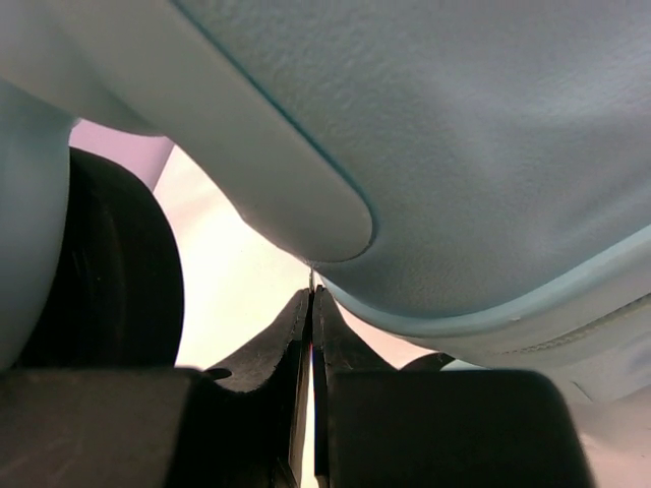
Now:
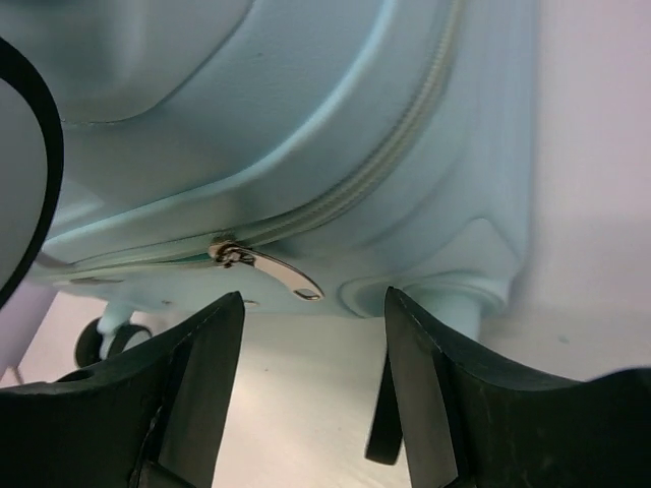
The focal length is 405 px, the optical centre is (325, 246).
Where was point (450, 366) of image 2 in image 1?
on the gripper
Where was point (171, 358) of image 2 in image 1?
on the gripper
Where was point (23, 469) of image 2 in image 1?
on the gripper
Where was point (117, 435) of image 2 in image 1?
on the gripper
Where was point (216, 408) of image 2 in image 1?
on the gripper
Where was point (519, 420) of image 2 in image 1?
on the gripper
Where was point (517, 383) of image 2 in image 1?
on the gripper
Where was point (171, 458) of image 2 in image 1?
on the gripper
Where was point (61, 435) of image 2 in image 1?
on the gripper
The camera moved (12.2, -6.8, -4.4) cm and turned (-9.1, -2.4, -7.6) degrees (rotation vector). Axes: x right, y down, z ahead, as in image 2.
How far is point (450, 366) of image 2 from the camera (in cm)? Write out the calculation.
Same point in image 1: it moves with the camera, so can't triangulate
Estimated depth ≈ 7.9 cm
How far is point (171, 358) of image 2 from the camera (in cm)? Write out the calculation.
Same point in image 1: it moves with the camera, so can't triangulate
Estimated depth ≈ 8.7 cm
